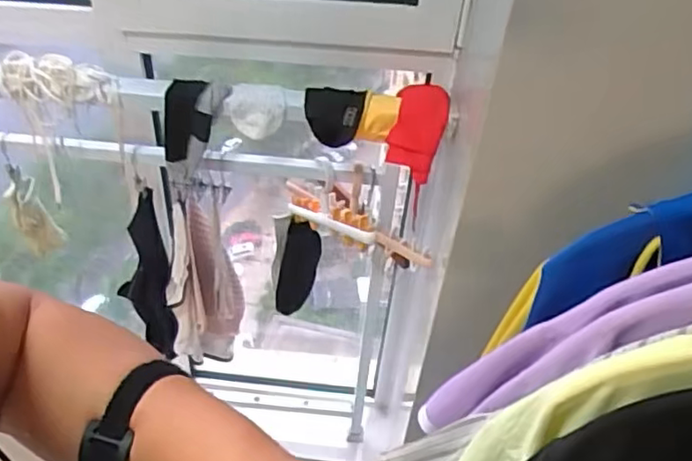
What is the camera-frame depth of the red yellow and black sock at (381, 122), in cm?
97.7
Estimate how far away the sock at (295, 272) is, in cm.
129.4
